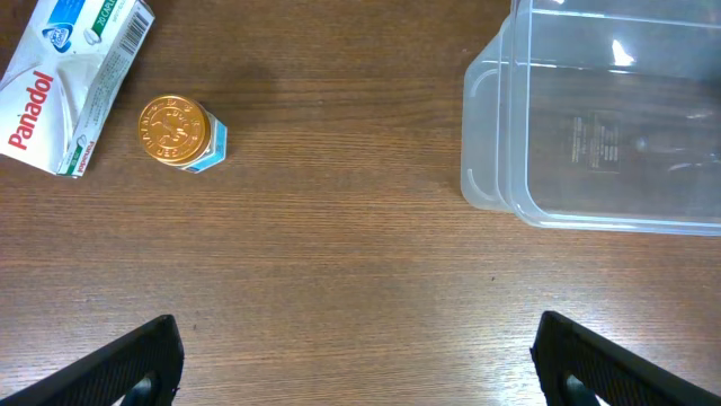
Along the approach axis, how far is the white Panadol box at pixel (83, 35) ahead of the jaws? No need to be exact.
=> about 7 in
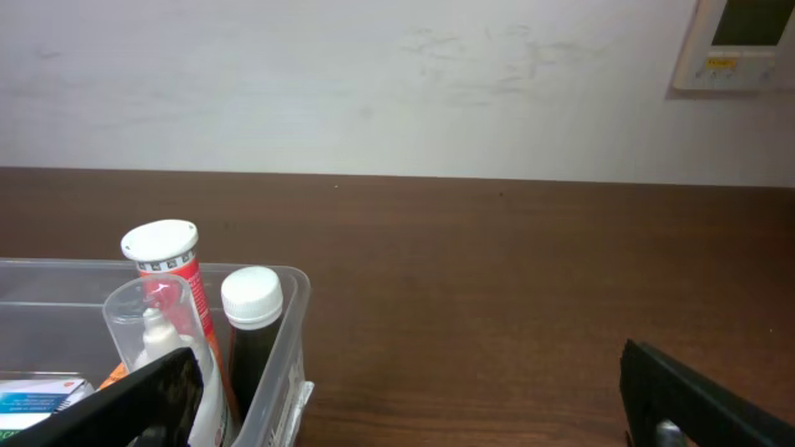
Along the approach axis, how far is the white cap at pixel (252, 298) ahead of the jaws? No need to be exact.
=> about 4 in
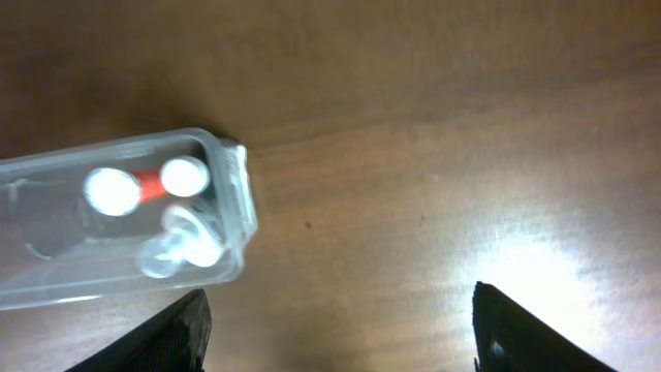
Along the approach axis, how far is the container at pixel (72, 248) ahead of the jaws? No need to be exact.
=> about 10 in
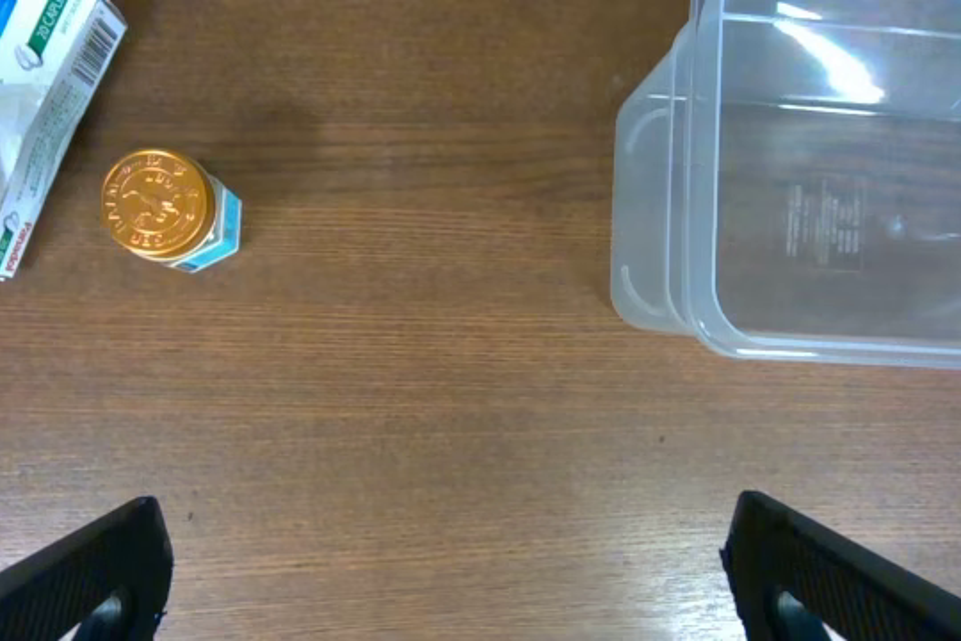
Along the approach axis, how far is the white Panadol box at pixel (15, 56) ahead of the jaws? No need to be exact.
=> about 7 in
